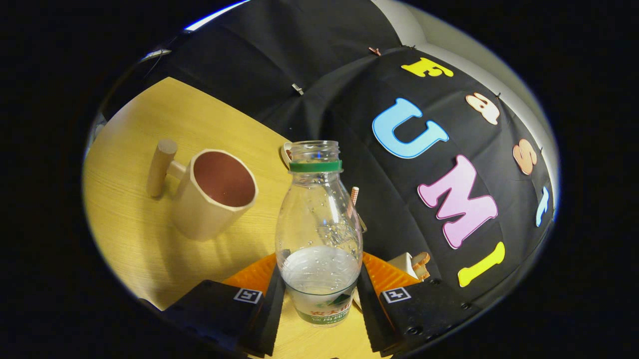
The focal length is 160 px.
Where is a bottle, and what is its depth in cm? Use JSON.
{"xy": [318, 232], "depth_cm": 8.9}
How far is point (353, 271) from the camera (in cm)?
9.4
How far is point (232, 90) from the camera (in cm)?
69.9
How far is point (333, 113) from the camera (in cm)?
79.2
